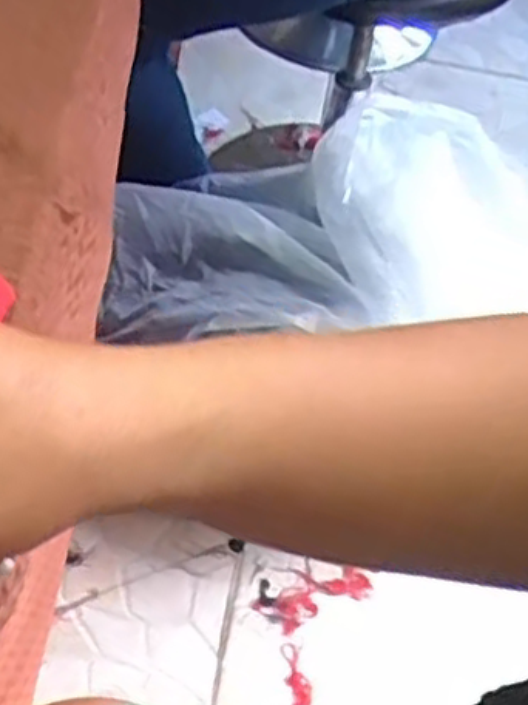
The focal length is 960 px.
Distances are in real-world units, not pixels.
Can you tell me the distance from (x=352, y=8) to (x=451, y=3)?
0.385 feet

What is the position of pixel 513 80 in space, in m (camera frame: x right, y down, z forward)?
(0.453, -0.497, 1.857)

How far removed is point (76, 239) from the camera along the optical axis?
514 mm

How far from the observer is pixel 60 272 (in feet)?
1.674

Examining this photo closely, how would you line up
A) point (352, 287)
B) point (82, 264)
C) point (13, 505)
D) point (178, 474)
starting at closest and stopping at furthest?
1. point (13, 505)
2. point (178, 474)
3. point (82, 264)
4. point (352, 287)

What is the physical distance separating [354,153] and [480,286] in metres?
0.523

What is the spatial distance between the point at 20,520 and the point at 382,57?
1929 mm

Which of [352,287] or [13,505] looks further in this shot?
[352,287]

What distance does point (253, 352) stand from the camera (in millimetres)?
259

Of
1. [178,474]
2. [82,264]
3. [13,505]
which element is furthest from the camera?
[82,264]

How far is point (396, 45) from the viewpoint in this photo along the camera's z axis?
1968mm

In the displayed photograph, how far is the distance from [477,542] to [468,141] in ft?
3.297

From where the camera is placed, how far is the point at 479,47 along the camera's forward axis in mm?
1910

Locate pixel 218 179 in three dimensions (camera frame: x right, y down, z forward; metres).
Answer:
(-0.060, -0.222, 1.255)

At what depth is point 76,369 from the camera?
224mm

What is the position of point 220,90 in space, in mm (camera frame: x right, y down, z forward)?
(-82, -470, 1753)

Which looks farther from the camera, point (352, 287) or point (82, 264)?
point (352, 287)

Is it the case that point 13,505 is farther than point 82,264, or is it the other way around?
point 82,264

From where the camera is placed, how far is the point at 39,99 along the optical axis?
0.534 m

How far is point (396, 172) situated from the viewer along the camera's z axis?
990mm

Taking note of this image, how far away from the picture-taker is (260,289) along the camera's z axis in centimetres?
100.4

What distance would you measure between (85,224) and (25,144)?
2.07 inches

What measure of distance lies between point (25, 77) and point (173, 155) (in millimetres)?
700
